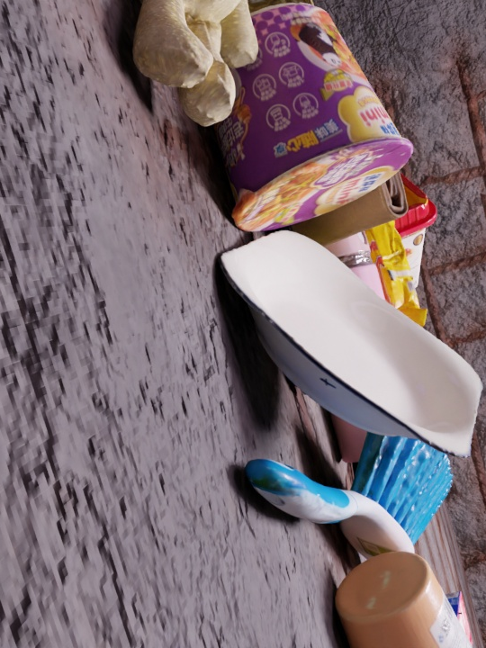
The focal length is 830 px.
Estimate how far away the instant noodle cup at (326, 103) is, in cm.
48.0
